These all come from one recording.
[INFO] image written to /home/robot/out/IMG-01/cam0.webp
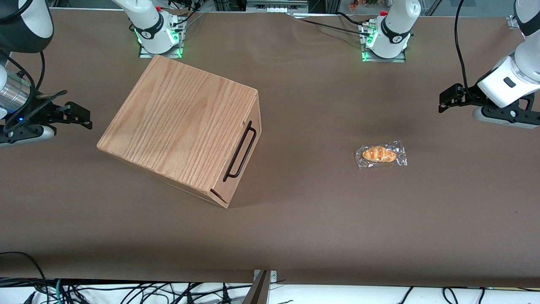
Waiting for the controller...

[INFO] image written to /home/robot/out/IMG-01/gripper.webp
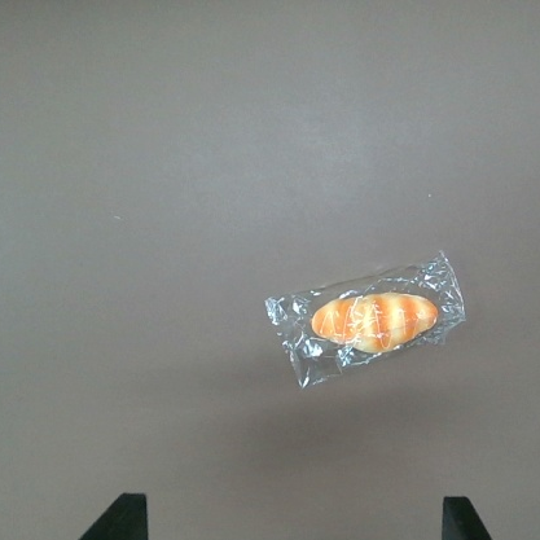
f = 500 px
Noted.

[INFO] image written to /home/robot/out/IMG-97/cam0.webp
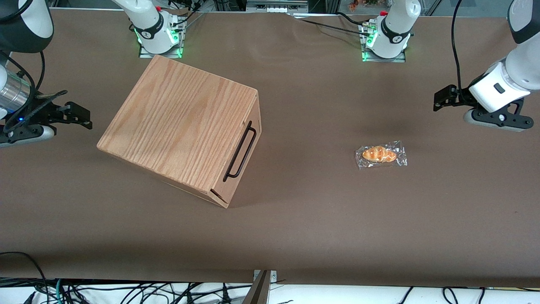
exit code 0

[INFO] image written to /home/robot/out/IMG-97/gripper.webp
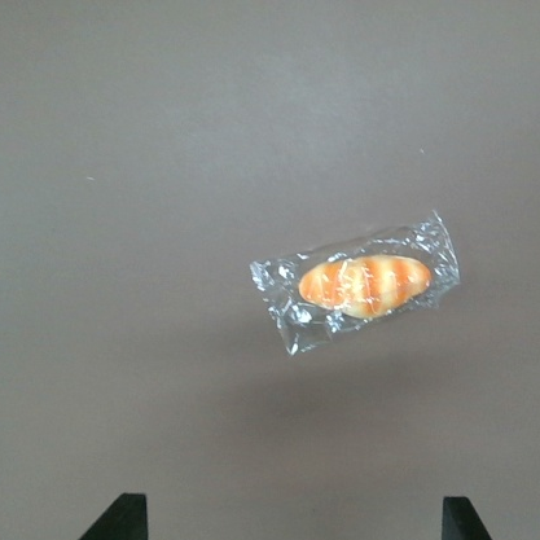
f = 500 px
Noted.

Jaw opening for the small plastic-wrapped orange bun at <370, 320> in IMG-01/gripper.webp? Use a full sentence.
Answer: A grasp on the small plastic-wrapped orange bun at <370, 320> in IMG-01/gripper.webp requires a jaw opening of about 6.4 centimeters.
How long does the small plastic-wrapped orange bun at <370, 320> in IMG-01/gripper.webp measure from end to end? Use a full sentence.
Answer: The longest side of the small plastic-wrapped orange bun at <370, 320> in IMG-01/gripper.webp is approximately 13.1 centimeters.
